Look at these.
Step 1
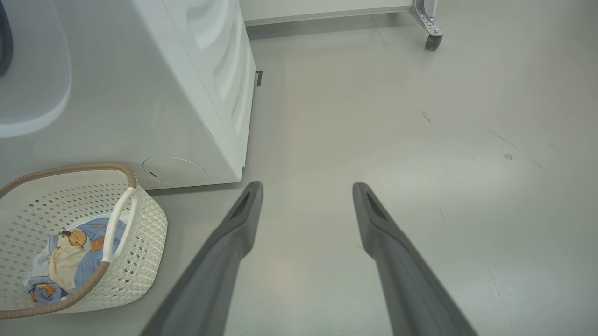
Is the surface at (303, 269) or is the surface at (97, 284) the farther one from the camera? surface at (303, 269)
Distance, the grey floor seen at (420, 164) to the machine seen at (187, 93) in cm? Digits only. 45
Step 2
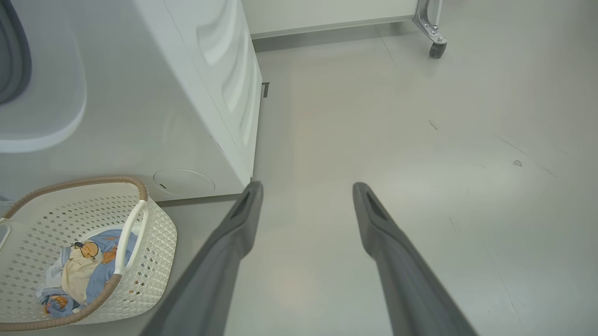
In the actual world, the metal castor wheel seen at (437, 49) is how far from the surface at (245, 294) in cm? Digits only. 86
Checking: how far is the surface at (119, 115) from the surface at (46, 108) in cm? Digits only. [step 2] 11
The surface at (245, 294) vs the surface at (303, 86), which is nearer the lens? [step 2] surface at (245, 294)
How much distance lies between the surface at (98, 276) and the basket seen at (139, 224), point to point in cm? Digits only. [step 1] 9
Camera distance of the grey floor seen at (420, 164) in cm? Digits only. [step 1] 48
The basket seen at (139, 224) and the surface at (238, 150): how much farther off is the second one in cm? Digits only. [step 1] 12
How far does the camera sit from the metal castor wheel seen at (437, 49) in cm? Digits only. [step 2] 71
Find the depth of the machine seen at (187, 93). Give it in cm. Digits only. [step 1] 29
